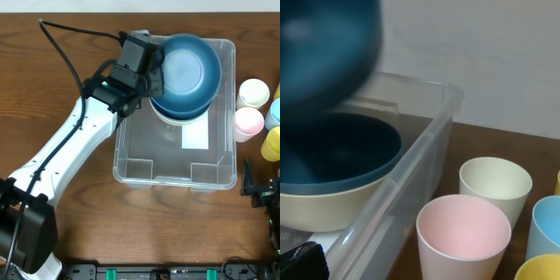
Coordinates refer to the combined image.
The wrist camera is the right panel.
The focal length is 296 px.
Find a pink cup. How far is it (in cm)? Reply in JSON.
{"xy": [465, 238], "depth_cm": 28.6}
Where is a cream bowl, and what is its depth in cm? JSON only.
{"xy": [311, 213], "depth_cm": 27.3}
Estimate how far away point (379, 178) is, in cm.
29.1
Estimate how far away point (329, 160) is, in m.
0.384
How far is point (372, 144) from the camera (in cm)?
38.5
